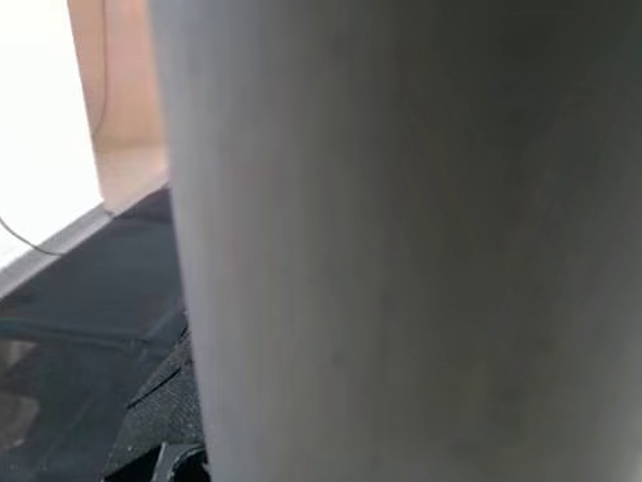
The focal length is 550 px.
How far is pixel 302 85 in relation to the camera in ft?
0.133

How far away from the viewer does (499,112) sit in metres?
0.039

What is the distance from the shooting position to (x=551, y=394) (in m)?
0.049

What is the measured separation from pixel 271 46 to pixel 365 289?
21 mm

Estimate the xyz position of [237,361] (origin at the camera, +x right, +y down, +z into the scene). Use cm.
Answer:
(-0.8, 1.2, 5.4)

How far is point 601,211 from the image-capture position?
0.042 meters

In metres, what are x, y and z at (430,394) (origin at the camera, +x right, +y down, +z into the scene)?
(0.010, 0.014, 0.049)

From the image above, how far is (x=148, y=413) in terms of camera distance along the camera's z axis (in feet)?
0.229

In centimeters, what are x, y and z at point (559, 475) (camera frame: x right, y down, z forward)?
(2.3, 2.3, 5.4)

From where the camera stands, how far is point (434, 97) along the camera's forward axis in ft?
0.127

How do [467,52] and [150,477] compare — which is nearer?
[467,52]

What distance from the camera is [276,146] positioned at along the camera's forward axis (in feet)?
0.142

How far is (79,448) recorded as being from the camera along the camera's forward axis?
293mm

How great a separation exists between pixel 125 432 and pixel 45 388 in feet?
1.021

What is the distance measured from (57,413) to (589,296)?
1.103 ft

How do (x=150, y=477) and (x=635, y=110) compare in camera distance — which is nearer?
(x=635, y=110)

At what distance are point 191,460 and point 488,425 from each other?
0.034m

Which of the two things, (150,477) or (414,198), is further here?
(150,477)

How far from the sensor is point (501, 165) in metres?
0.040
